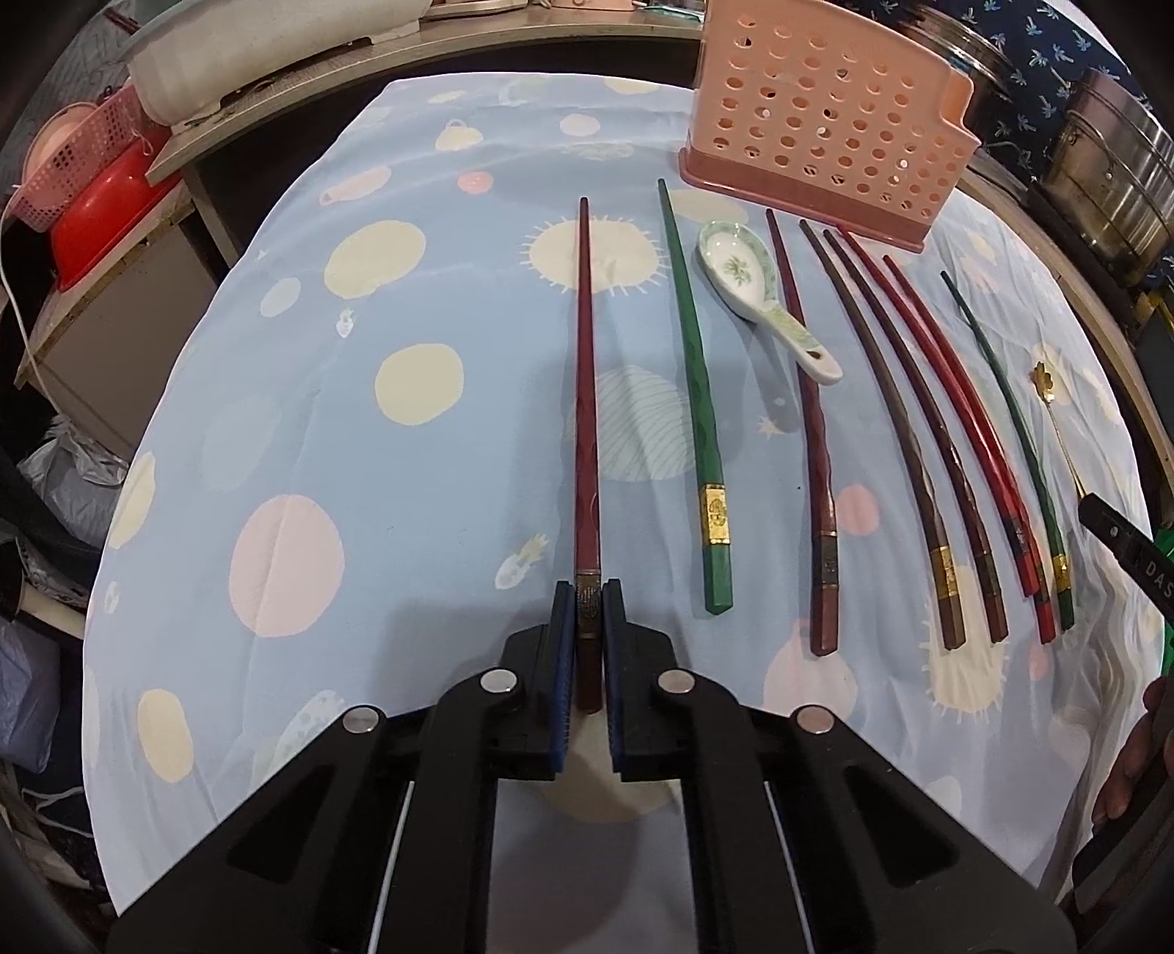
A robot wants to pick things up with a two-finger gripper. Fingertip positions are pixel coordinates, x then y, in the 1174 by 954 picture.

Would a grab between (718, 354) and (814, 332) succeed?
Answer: Yes

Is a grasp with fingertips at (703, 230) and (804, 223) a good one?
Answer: No

